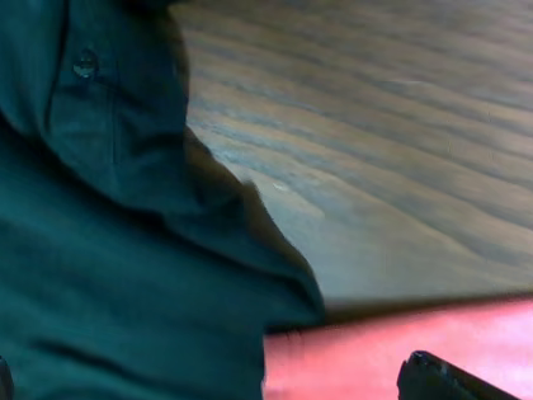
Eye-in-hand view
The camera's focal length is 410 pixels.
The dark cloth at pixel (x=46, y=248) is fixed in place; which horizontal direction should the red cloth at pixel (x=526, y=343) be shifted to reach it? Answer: left
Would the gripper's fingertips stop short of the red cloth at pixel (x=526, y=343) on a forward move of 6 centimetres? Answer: yes
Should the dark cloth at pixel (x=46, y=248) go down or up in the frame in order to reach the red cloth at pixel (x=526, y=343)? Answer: down
